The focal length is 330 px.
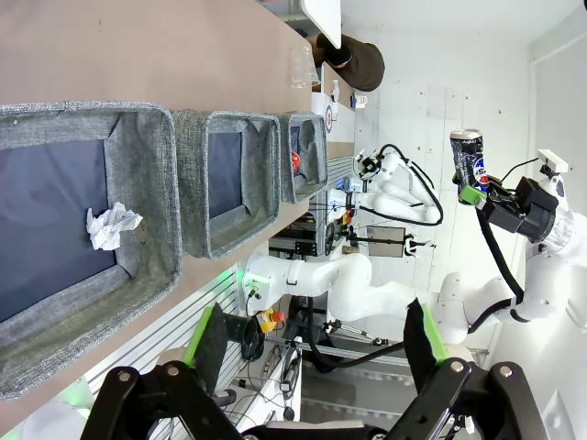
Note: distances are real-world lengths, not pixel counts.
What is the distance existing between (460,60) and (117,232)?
142.33 inches

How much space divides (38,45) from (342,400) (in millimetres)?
3499

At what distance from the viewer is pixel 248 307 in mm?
1043

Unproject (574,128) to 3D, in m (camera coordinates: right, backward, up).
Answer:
(2.283, -1.942, 0.784)

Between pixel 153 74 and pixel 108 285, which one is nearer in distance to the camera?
pixel 108 285

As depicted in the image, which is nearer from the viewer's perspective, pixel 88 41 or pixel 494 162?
pixel 88 41

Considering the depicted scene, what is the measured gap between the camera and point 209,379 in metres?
0.109

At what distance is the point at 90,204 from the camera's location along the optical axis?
1.109 feet

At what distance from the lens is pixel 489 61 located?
2.757 m

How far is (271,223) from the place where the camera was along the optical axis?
0.687m

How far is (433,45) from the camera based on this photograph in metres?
2.942

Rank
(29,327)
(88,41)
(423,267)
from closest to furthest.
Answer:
(29,327) → (88,41) → (423,267)

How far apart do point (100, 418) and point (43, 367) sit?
0.233 m

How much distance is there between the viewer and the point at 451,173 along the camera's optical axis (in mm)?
3223

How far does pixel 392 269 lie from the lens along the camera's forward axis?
3729 millimetres

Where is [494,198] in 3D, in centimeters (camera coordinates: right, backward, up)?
(30.3, -44.2, 4.0)

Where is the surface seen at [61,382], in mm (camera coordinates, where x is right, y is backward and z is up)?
(-281, -298, -190)

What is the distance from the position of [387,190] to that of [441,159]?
5.201ft

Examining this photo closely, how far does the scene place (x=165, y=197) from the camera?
0.376 m

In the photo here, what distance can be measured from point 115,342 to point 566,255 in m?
0.729

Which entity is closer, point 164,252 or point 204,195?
point 164,252

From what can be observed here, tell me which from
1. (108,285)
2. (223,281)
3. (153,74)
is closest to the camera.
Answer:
(108,285)

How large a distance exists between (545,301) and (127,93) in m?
0.748
